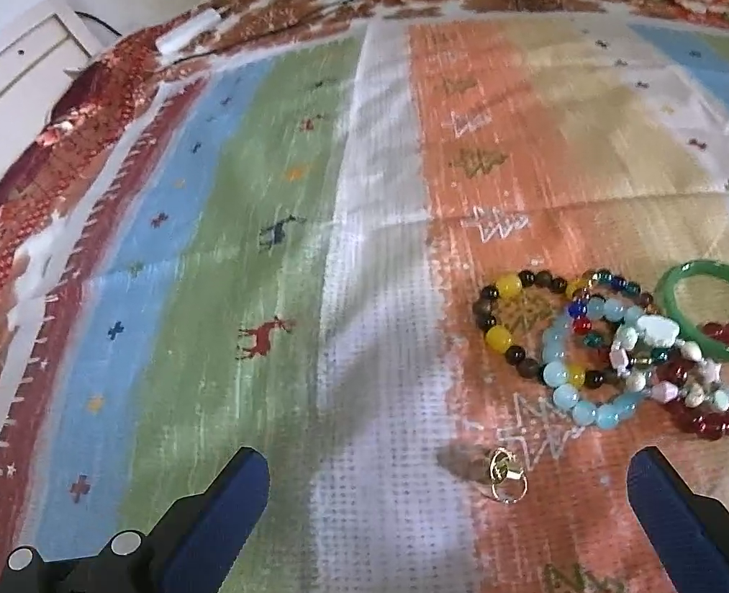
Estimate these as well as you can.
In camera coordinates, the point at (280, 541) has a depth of 0.173 m.
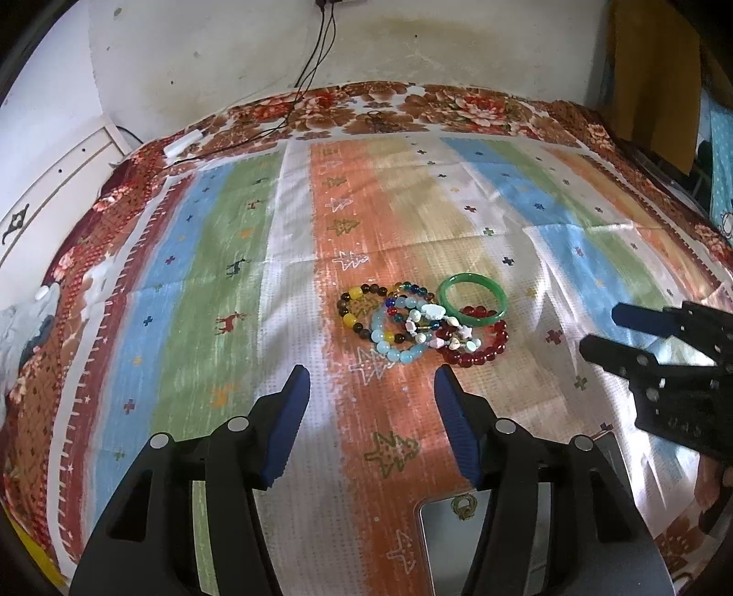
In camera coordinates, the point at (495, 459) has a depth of 0.064 m.
